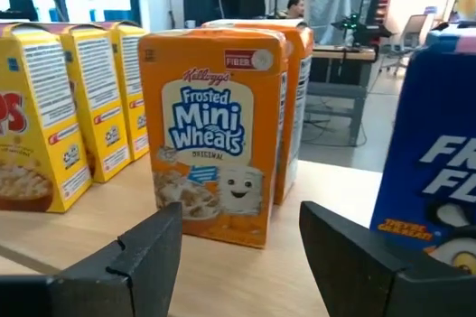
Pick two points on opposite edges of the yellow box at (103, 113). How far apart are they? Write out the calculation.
Real span ≈ 12.3 cm
Opposite edges: (74, 24), (121, 169)
Span in pixels = √((121 − 74)² + (169 − 24)²) = 152 px
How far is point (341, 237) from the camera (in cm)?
7.6
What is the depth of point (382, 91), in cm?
440.5
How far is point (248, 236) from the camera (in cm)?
17.8
